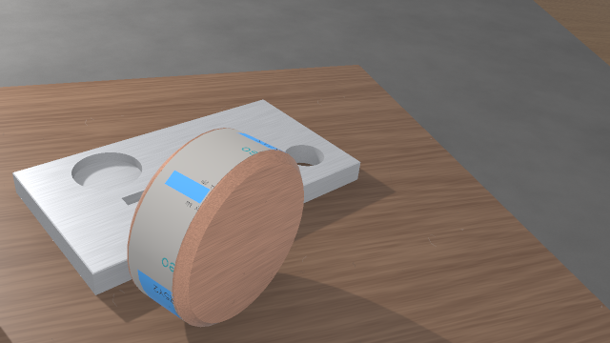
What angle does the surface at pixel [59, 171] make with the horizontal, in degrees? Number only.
0
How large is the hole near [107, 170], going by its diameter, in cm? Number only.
3.9
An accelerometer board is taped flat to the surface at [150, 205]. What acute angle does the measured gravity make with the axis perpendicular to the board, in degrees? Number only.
54
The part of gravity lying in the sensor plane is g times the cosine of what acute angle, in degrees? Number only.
33
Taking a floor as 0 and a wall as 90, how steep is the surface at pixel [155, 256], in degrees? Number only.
75
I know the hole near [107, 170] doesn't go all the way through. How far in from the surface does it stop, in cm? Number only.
0.6
